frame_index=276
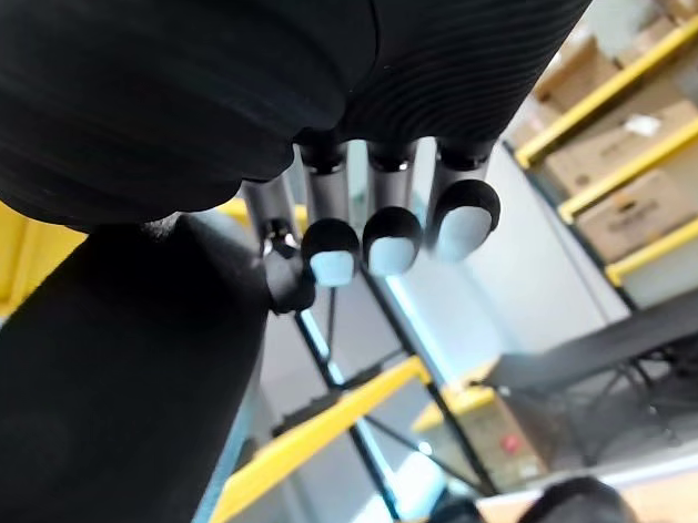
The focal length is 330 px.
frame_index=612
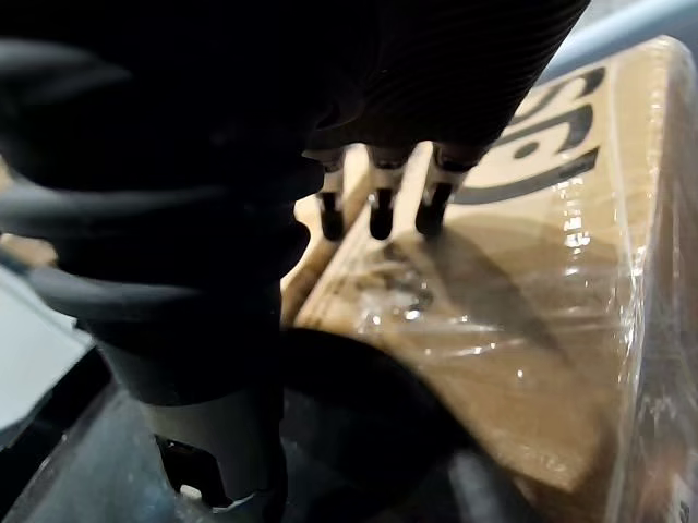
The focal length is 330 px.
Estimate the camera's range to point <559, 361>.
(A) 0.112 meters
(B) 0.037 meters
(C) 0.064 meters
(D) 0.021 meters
(A)
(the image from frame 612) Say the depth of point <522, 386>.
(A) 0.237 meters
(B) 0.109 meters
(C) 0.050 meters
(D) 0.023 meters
(B)
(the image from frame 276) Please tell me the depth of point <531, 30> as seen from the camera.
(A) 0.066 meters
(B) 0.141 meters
(A)
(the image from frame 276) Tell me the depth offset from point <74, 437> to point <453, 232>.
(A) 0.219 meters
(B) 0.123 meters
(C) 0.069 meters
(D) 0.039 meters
(D)
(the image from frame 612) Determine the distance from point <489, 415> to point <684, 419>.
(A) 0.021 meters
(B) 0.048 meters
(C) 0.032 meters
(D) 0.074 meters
(B)
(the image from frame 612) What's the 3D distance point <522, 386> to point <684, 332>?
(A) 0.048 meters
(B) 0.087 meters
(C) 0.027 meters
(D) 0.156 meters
(A)
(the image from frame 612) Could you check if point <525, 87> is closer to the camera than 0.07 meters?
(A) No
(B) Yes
(A)
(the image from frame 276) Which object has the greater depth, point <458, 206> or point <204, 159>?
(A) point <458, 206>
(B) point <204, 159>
(A)
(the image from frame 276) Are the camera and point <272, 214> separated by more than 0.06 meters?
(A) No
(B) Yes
(B)
